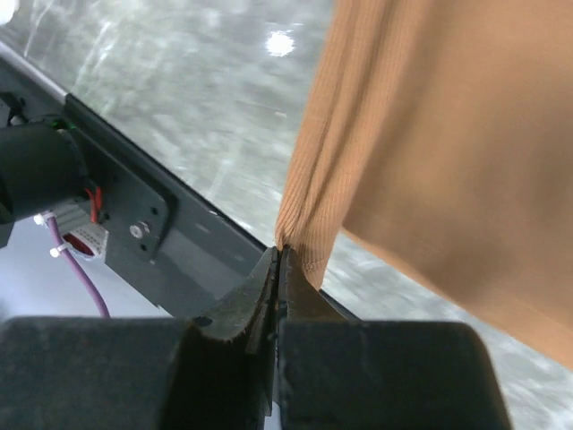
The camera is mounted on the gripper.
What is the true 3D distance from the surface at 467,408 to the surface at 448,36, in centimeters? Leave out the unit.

14.8

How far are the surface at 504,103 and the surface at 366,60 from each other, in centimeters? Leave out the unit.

5.8

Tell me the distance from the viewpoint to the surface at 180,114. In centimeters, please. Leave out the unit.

22.0

